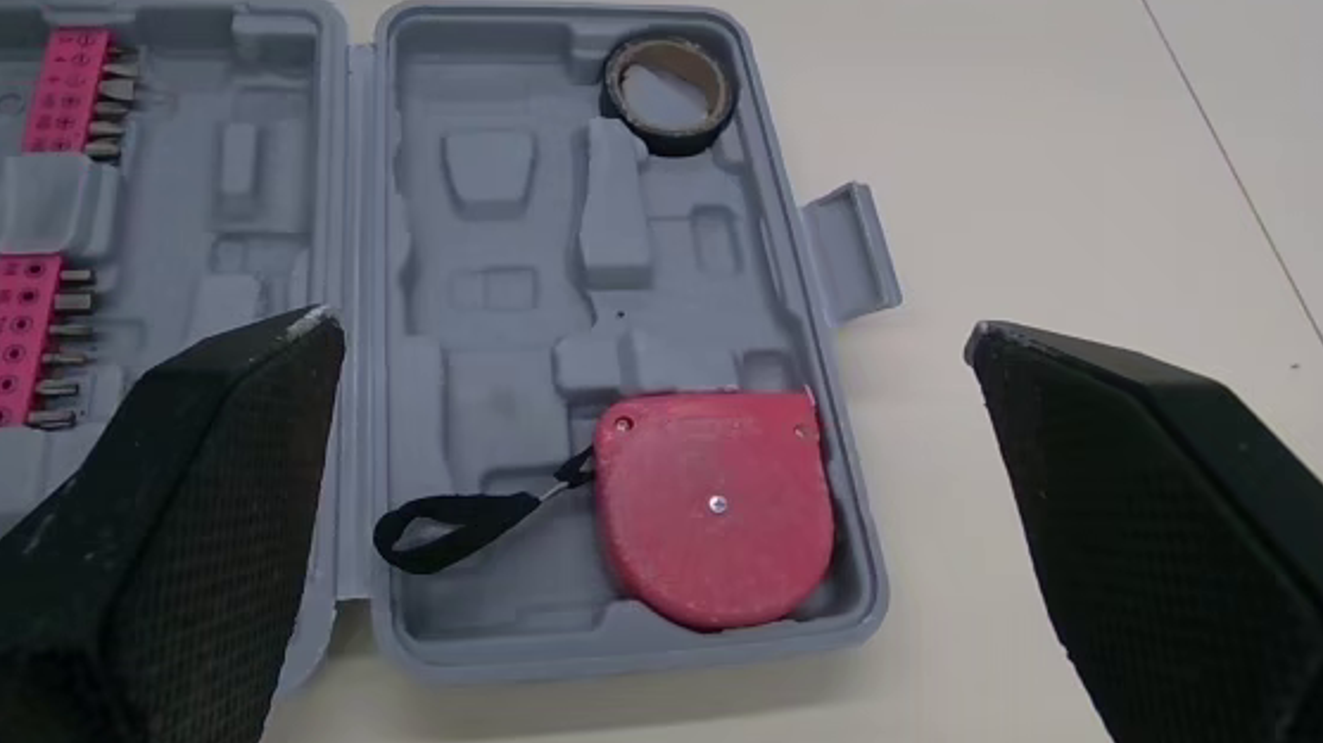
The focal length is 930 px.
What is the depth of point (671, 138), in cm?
28.3
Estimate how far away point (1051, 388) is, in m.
0.086
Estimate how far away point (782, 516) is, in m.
0.223
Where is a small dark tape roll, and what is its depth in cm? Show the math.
Location: (690, 62)
Endpoints: (616, 52), (718, 134)
Size in the image = √((718 − 616)² + (134 − 52)²) = 131 px
True size ≈ 4.3 cm
Depth = focal length × true size ÷ size in the image = 930 × 4.3 ÷ 131 = 30.5 cm
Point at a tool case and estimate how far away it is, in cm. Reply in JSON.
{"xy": [526, 271], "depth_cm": 26.2}
